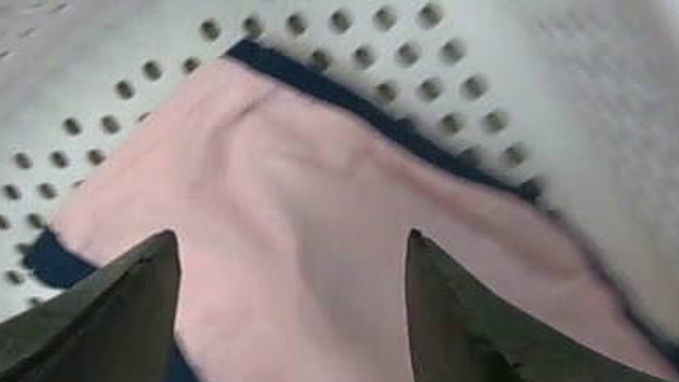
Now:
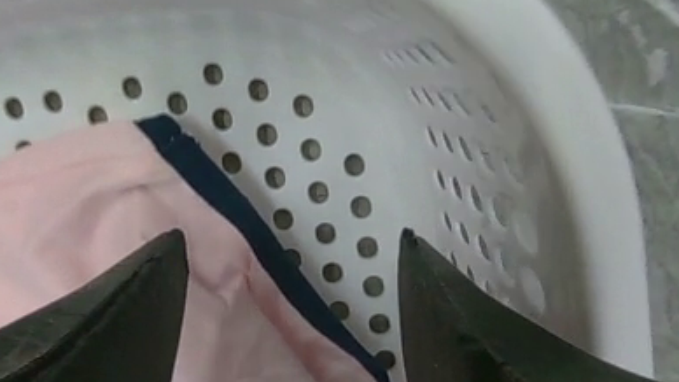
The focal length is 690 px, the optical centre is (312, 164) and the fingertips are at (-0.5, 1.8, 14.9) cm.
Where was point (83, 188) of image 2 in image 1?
[202, 129]
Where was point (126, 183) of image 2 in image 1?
[235, 109]
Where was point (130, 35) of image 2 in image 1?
out of view
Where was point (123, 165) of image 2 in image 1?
[226, 95]
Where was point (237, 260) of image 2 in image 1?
[358, 144]
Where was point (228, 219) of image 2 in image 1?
[339, 108]
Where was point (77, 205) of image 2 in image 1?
[205, 145]
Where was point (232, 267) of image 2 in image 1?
[357, 152]
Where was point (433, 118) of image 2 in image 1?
out of view
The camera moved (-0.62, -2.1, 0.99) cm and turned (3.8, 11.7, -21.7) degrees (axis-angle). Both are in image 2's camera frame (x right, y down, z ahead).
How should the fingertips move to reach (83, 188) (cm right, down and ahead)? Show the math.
In image 1: (202, 129)
Lens distortion: small
Without the rotation = (202, 129) rotated by (-3.8, -11.7, 21.7) degrees = (68, 106)
Shift in y = 106 - 188 = -82 px
Pixels from centre = 106 - 164 = -58 px
Depth = (focal length × move down - pixels from centre × move ahead) / shift = (690 × (-2.1) - (-58) × 0.99) / (-82) = (-1449 - (-57.42)) / (-82) = -1391.58 / (-82) = 17.0 cm
Right of the camera = (x - centre x) × depth / focal length = (83 - 312) × 17.0 / 690 = -5.6 cm
Down from the camera = (y - centre y) × depth / focal length = (188 - 164) × 17.0 / 690 = 0.6 cm
From the fingertips = (right, down, depth) - fingertips = (-5.6, 0.6, 17.0) - (-0.5, 1.8, 14.9) = (-5.1, -1.2, 2.1) cm
Between the fingers? no
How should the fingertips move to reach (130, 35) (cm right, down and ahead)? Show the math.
In image 1: out of view, so can't triangulate
Depth by eye ≈ 17.6 cm
Right of the camera = (x - centre x) × depth / focal length = (130 - 312) × 17.6 / 690 = -4.6 cm
Down from the camera = (y - centre y) × depth / focal length = (35 - 164) × 17.6 / 690 = -3.3 cm
From the fingertips = (right, down, depth) - fingertips = (-4.6, -3.3, 17.6) - (-0.5, 1.8, 14.9) = (-4.1, -5.1, 2.7) cm
Between the fingers? no
